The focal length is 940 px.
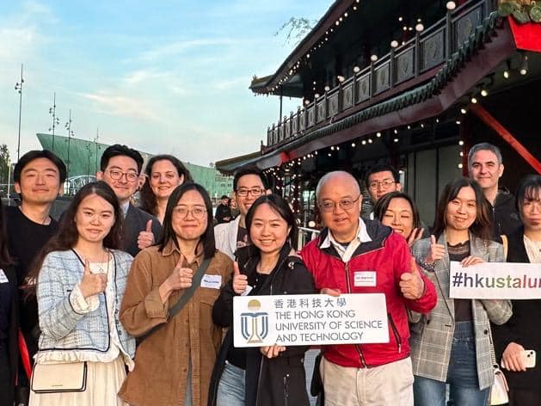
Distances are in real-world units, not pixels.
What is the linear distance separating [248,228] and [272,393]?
798 mm

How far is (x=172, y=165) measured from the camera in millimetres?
6190

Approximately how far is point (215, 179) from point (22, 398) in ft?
228

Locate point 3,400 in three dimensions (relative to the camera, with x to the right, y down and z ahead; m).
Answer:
(-1.29, 0.94, 4.78)

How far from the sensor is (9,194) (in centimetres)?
6037

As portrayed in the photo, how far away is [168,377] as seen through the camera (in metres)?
4.72

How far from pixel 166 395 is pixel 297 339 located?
728 mm

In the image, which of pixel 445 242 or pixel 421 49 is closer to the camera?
pixel 445 242

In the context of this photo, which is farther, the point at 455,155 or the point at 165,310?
the point at 455,155

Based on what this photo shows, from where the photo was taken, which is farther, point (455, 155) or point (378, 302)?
point (455, 155)

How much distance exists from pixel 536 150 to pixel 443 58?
6.26ft

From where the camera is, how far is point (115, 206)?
4706 mm

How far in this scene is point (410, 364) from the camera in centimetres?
477

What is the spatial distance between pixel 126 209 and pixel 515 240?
254 centimetres

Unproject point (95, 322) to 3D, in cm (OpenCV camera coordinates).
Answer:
(-83, 57, 467)

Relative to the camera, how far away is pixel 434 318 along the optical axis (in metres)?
4.95

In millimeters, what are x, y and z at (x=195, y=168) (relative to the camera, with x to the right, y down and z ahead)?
(-4866, -2367, 62286)

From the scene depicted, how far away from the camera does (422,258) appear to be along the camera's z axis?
16.4 feet

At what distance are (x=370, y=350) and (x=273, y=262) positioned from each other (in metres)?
0.64

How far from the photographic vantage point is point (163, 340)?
473 centimetres

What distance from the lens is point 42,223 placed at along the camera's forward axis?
5.22 meters
